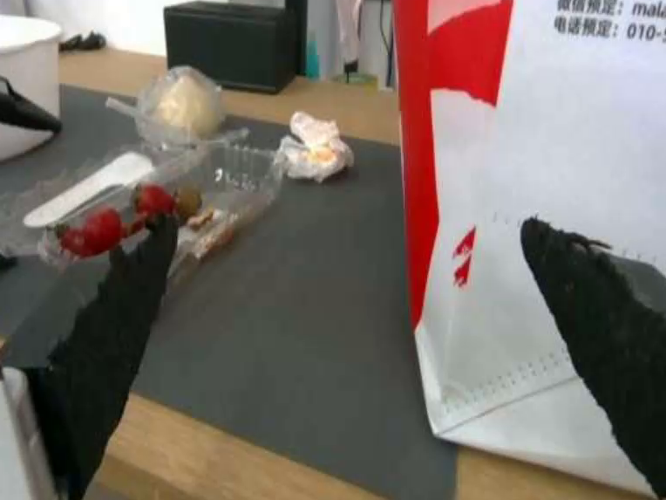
Seen from the camera, point x=441, y=286 lies at a depth of twenty-two centimetres.
Depth-wise, of the takeout bag at x=596, y=134 and point x=506, y=434, the nearer is the takeout bag at x=596, y=134.
In camera coordinates, point x=542, y=137 has a depth of seventeen centimetres.
The range from the camera to point x=336, y=324 is twenty-nine centimetres.
The actual distance between the takeout bag at x=596, y=134 and point x=384, y=65 is close to one hundred ninety-six centimetres.
Point x=644, y=496 appears at a camera distance of twenty-one centimetres.
